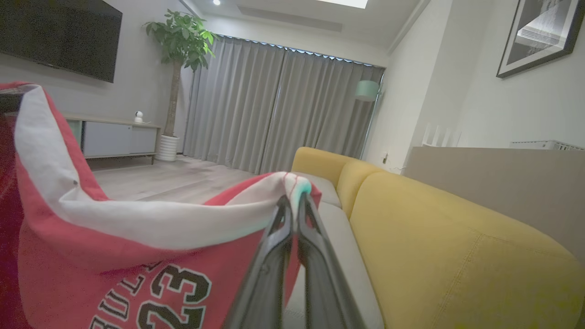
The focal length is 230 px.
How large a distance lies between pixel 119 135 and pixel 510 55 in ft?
10.34

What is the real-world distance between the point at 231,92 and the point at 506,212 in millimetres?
3784

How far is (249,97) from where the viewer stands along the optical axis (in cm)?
367.5

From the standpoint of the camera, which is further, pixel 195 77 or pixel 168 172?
pixel 195 77

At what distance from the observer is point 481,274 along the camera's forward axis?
436 mm

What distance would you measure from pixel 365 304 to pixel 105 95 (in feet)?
10.06

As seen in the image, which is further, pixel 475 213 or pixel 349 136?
pixel 349 136

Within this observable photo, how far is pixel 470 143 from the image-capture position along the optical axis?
141.1cm

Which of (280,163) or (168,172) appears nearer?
(168,172)

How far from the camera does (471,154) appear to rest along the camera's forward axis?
3.146 feet

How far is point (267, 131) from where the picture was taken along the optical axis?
373.1 centimetres

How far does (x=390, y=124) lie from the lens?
7.610ft

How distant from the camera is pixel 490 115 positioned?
127.9 cm

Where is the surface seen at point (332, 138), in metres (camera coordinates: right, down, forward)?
(0.648, -0.714, 3.636)

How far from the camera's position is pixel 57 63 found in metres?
1.75

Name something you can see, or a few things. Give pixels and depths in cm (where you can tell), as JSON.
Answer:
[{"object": "garment", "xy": [114, 265]}, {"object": "potted plant", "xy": [180, 41], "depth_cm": 274.8}, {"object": "low cabinet", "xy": [114, 136], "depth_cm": 218.5}]

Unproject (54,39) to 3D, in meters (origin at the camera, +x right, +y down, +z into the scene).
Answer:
(-1.914, -1.157, 1.675)

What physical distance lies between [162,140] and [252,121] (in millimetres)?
1373
